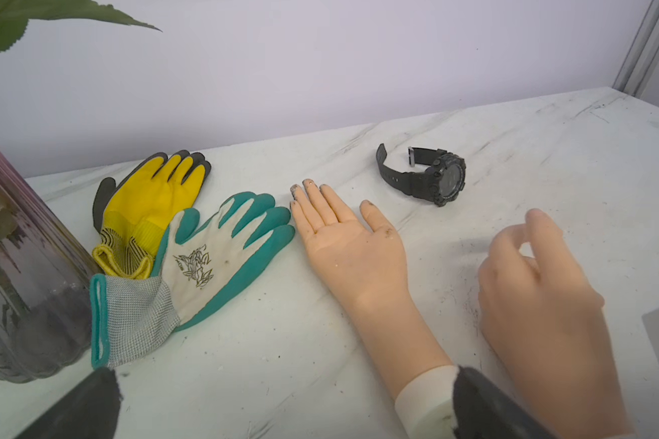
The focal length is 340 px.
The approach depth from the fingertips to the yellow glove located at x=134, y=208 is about 0.285 meters.
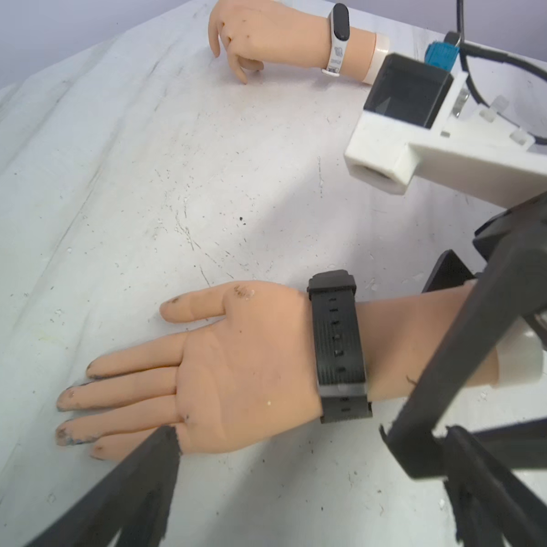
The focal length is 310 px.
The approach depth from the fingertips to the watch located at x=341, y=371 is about 0.047 meters.
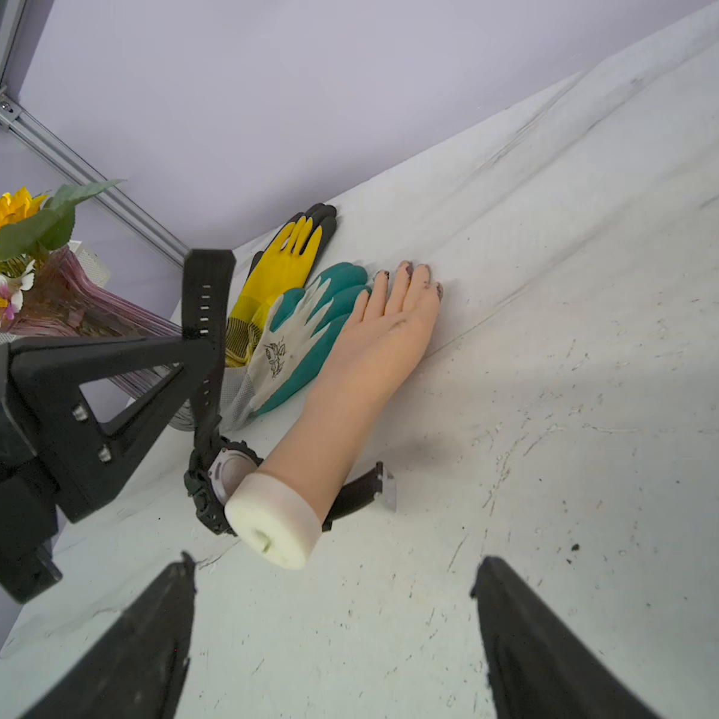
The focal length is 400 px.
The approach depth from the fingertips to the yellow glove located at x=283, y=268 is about 0.428 meters.
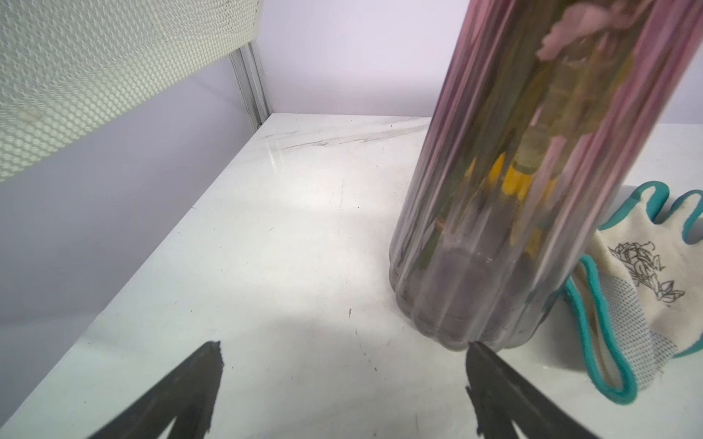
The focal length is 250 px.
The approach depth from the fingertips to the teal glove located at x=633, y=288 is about 0.060 meters.
